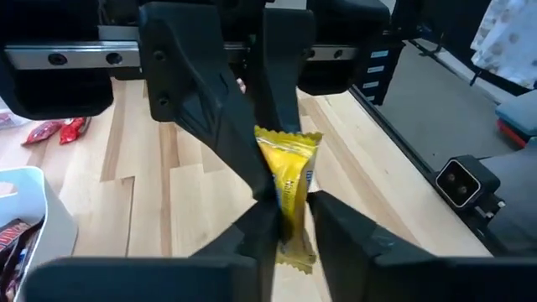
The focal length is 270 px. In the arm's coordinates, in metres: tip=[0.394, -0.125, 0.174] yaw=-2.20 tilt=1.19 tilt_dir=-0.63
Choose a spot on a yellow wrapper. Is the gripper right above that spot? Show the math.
Yellow wrapper: at (293, 231)
Spot straight below the gripper: (295, 200)
Offset right in the image ≈ -0.002 m
Offset up in the image ≈ -0.016 m
Image right, in the arm's axes = (cos(yaw), sin(yaw)) = (cos(-2.20), sin(-2.20)) = (-0.589, -0.808)
Image up, in the arm's axes = (-sin(yaw), cos(yaw)) = (0.808, -0.589)
Move = offset right · image right + offset up · image up = -0.002 · (-0.589, -0.808) + (-0.016) · (0.808, -0.589) = (-0.012, 0.011) m
New position = tip + move = (0.394, -0.125) + (-0.012, 0.011) = (0.382, -0.114) m
Length of the move = √((-0.012)² + 0.011²) = 0.016 m
Lined up (within 0.02 m)? 0.016 < 0.02, so yes
